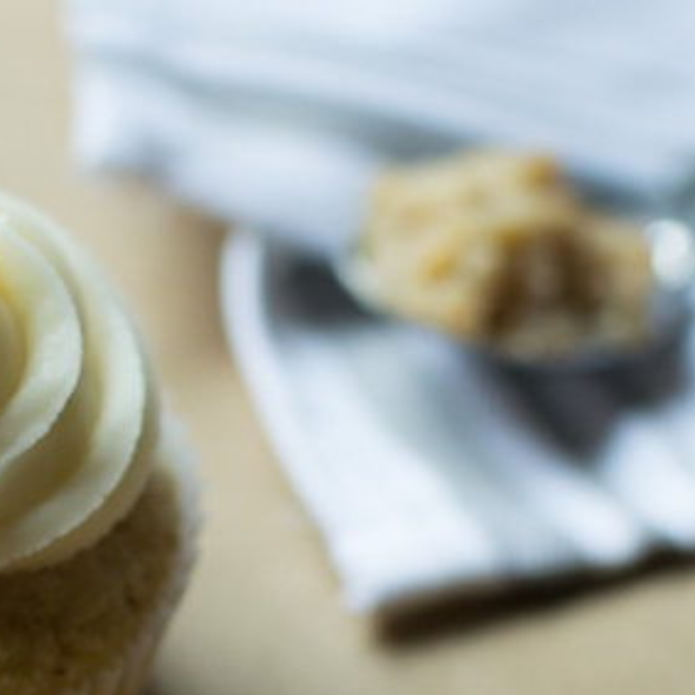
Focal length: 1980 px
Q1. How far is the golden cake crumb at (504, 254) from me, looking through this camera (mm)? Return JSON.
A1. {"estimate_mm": 292}

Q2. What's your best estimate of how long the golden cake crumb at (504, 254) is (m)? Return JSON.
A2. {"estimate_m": 0.044}

